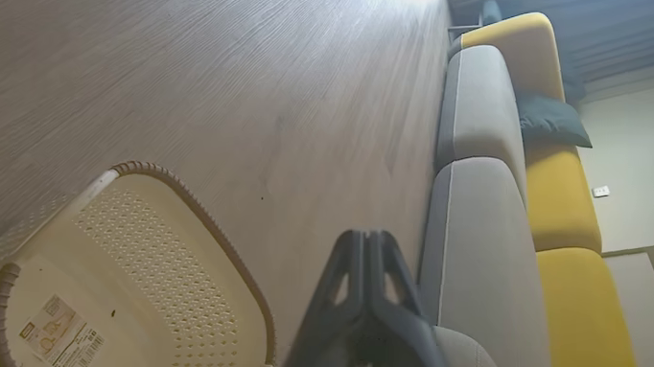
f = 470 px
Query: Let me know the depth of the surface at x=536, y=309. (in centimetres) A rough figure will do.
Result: The camera is 147 cm from the surface at x=536, y=309.
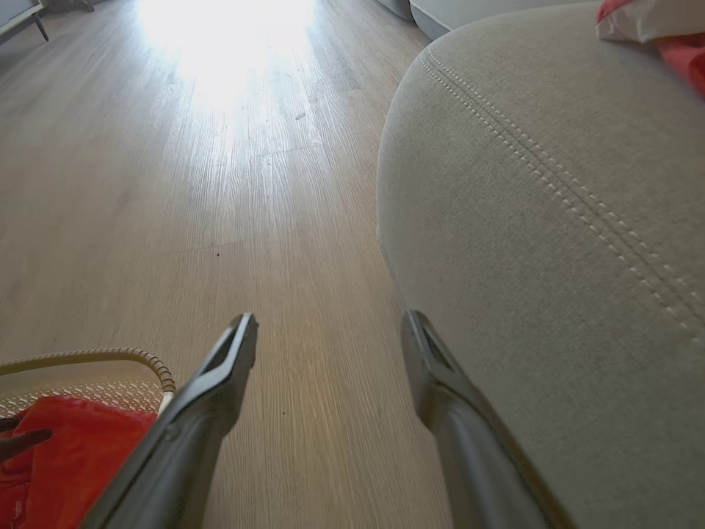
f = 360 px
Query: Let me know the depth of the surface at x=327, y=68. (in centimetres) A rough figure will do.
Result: The camera is 123 cm from the surface at x=327, y=68.
